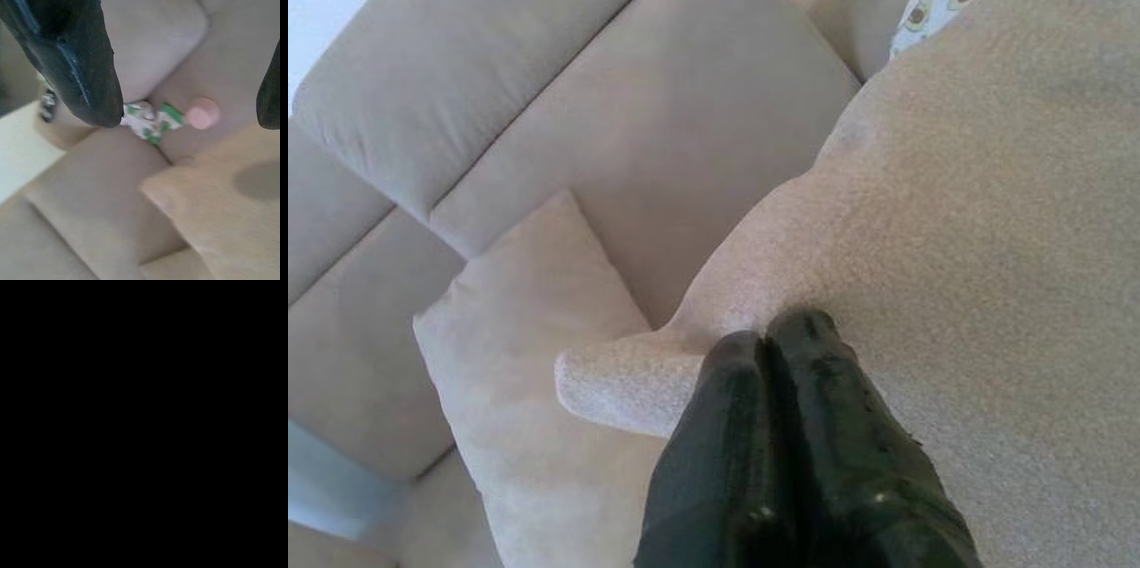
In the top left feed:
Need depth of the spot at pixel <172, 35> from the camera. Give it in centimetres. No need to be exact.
49
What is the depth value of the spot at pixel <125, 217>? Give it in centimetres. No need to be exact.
84
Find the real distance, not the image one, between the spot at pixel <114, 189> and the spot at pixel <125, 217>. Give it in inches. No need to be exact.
4
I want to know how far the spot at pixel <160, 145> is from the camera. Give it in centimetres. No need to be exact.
87
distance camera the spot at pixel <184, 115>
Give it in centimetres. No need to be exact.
72
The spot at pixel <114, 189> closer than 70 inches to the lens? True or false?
True.
